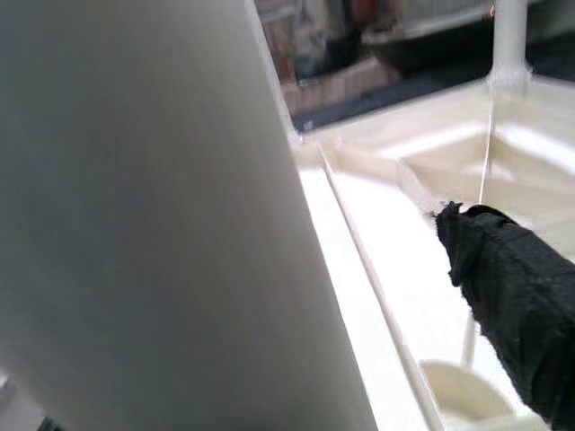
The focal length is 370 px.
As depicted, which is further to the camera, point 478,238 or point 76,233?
point 478,238

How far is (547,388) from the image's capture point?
6.3 centimetres

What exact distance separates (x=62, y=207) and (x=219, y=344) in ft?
0.098

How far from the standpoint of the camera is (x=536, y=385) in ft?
0.211

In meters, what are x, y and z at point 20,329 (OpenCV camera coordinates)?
(-0.041, 0.018, 0.057)

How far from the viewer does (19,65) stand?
47mm

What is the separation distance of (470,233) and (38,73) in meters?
0.088

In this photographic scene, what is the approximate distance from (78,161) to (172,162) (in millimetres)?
12

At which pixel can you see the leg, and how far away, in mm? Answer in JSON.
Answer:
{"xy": [153, 224], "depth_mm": 47}

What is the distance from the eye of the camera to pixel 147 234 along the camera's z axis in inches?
2.05

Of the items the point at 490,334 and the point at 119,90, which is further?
the point at 490,334

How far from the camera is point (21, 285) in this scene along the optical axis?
52 mm

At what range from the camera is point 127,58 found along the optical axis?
4.9 centimetres

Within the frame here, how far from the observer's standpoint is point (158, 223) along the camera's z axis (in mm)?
48

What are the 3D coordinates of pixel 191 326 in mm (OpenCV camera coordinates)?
(-14, 17, 55)

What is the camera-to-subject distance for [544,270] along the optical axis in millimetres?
66

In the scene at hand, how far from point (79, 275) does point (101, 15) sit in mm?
35
